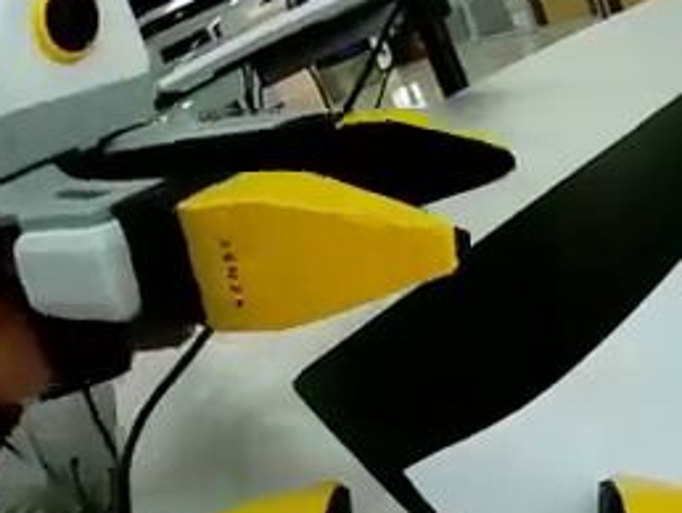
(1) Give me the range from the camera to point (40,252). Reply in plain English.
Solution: Looks like 0.110 m.
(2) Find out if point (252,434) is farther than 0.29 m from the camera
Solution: no
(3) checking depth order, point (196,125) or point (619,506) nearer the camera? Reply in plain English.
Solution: Point (619,506) is nearer.
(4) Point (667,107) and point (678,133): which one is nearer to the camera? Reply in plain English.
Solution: Should be point (678,133).
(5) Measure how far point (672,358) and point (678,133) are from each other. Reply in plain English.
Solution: 0.186 m
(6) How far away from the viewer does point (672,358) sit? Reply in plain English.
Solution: Roughly 0.138 m from the viewpoint.
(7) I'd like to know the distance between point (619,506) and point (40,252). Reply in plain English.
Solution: Approximately 0.130 m.
